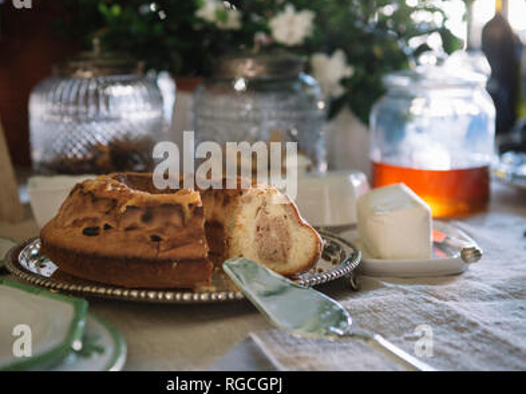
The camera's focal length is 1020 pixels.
From the lens, the glass jar with lid at (x=435, y=136) is about 4 ft away.
Along the camera's viewing axis, the saucer at (x=416, y=266) is 3 ft out.
Of point (x=320, y=27) and point (x=238, y=216), the one sitting further away is point (x=320, y=27).
